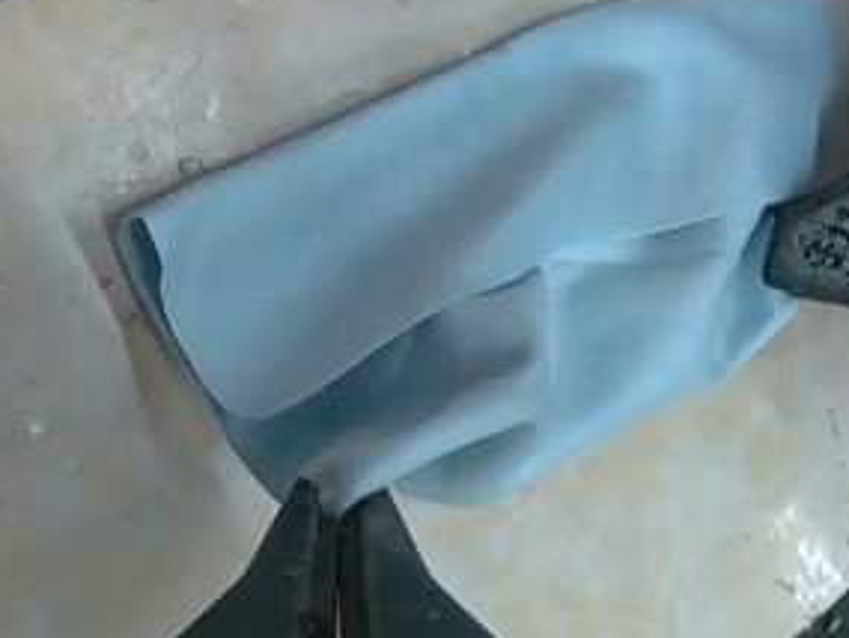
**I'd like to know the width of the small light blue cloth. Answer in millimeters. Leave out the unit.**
62

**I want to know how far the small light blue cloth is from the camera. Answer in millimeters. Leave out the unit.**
169

